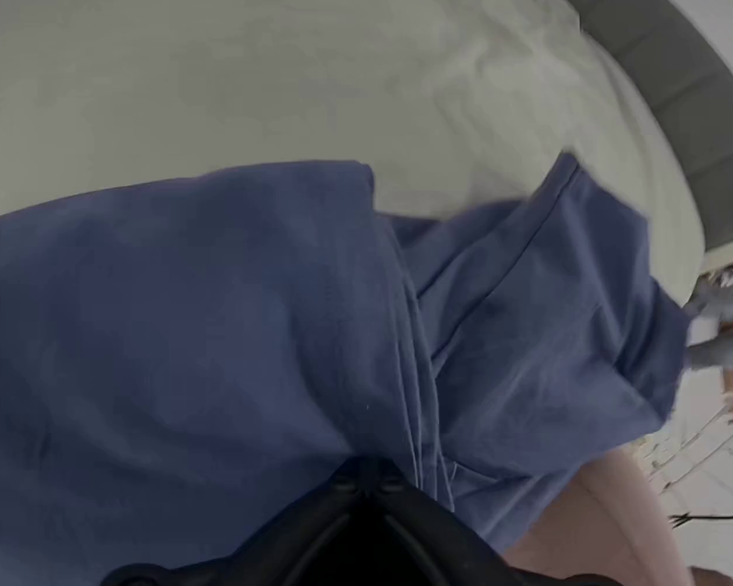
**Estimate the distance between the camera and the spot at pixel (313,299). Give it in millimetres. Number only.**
89

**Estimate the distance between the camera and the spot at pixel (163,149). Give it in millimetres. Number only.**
115

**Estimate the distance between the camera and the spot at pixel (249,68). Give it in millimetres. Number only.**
144

